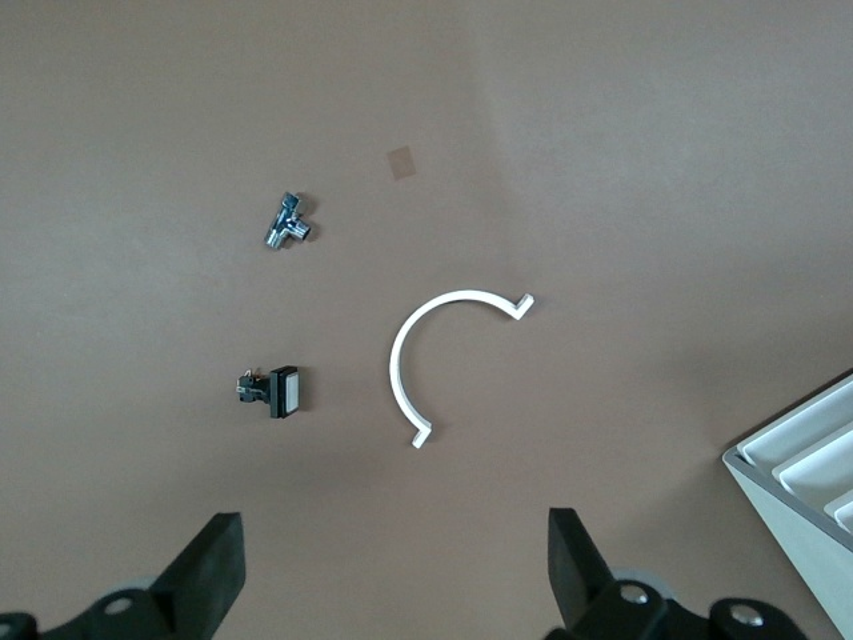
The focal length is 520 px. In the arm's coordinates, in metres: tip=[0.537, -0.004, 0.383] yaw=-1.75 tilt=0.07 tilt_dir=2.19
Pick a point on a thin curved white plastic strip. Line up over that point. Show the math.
Thin curved white plastic strip: at (472, 296)
Spot straight below the gripper: (438, 334)
Gap right in the picture ≈ 0.036 m
Gap up in the picture ≈ 0.041 m
Picture right, in the arm's axes = (cos(yaw), sin(yaw)) = (cos(-1.75), sin(-1.75)) = (-0.178, -0.984)
Picture up, in the arm's axes = (-sin(yaw), cos(yaw)) = (0.984, -0.178)
Move = gap right · picture right + gap up · picture up = 0.036 · (-0.178, -0.984) + 0.041 · (0.984, -0.178) = (0.034, -0.043) m
New position = tip + move = (0.537, -0.004) + (0.034, -0.043) = (0.571, -0.047) m
Length of the move = √(0.034² + (-0.043)²) = 0.055 m
Lined up before the move (within 0.02 m)? 0.055 ≥ 0.02, so no
